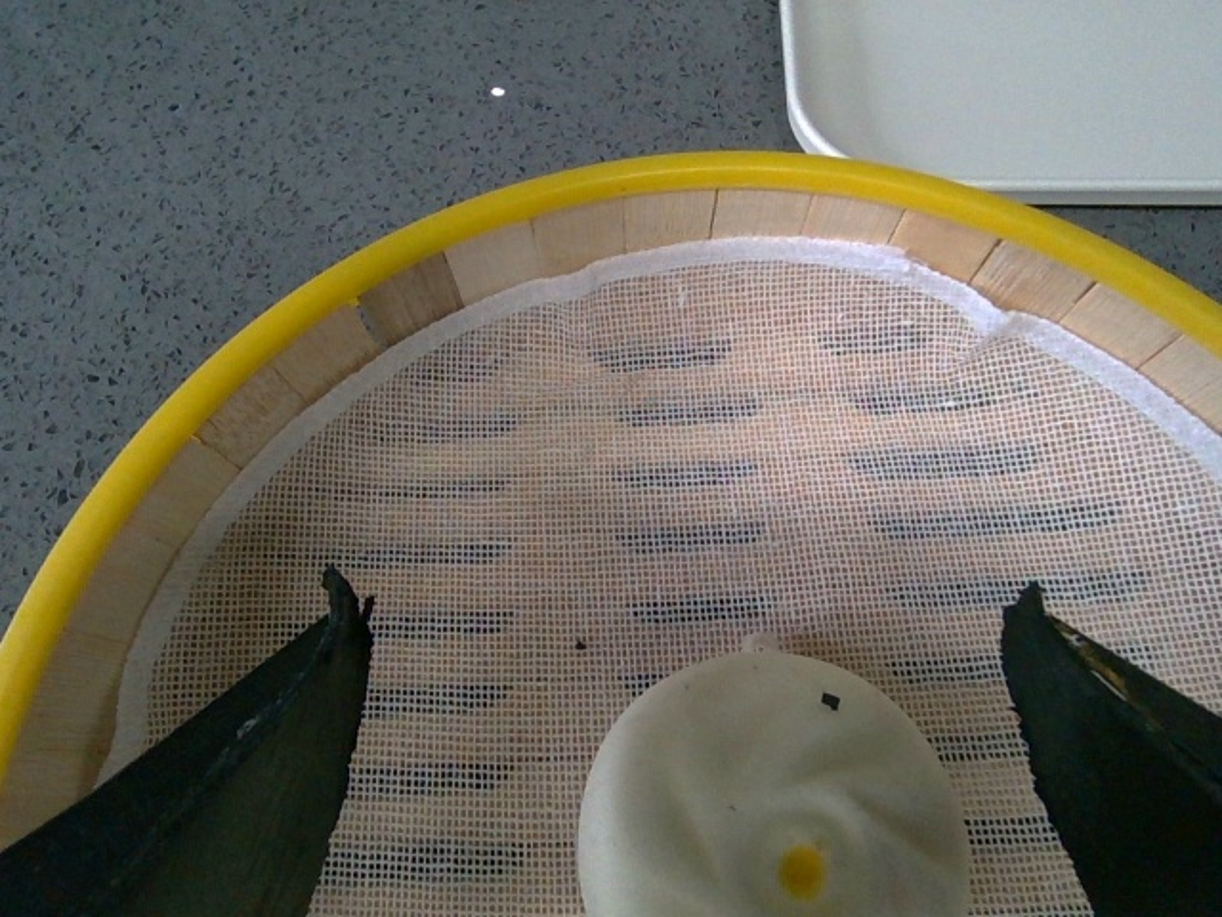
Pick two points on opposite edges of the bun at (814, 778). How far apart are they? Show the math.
Physical span ≈ 5.1 cm
Opposite edges: (589, 778), (948, 778)
Span in the image = 948 − 589 = 359 px
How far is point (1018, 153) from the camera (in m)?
0.212
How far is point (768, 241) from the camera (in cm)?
14.5
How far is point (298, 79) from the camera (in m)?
0.231
